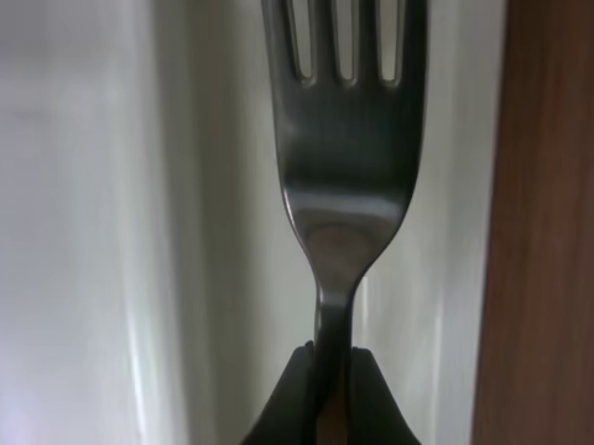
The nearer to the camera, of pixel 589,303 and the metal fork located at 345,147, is the metal fork located at 345,147.
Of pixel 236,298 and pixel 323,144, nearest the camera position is pixel 323,144.
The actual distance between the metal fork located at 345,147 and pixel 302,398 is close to 1.9 inches.
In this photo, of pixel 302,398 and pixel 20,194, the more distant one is pixel 20,194.
